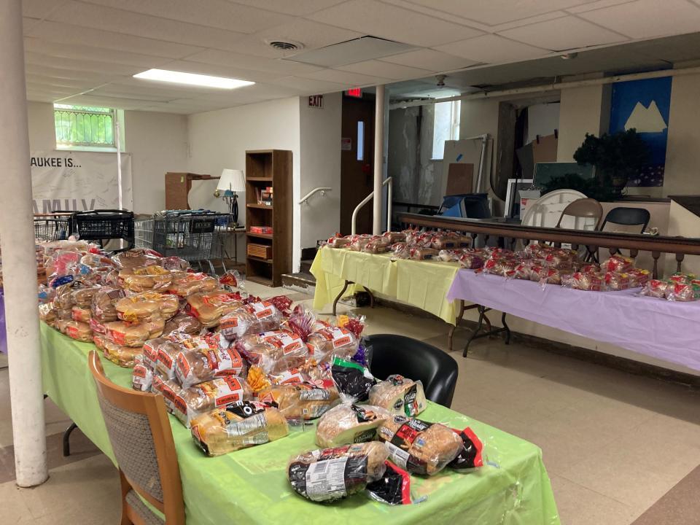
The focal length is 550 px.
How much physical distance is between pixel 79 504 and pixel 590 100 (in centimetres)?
783

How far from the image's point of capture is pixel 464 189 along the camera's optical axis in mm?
9383

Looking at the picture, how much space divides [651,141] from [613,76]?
102 centimetres

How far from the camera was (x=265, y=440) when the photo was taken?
1.52m

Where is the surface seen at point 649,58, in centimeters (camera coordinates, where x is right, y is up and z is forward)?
(378, 257, 691)

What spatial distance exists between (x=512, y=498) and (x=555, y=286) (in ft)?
8.50

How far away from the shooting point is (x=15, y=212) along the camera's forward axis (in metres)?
2.26

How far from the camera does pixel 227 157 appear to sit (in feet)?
27.8

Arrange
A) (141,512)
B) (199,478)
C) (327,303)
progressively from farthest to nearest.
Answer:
(327,303), (141,512), (199,478)

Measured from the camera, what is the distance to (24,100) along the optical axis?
2.24 metres

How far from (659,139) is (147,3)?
6629 mm

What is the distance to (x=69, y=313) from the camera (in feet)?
8.53

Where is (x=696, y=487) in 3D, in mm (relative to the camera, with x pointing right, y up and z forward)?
(1660, -1077, 2623)

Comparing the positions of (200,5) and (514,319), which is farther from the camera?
(514,319)

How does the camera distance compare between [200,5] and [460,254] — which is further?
[460,254]

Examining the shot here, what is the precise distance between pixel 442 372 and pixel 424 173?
8665mm

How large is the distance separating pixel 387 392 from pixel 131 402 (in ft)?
2.39

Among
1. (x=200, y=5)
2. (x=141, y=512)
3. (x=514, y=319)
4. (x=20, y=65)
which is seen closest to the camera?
(x=141, y=512)

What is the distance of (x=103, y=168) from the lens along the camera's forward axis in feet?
28.5

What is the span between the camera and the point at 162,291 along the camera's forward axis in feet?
8.65

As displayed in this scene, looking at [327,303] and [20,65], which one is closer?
[20,65]

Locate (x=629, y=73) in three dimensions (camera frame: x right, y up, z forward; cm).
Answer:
(383, 259, 751)

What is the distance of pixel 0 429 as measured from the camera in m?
3.13
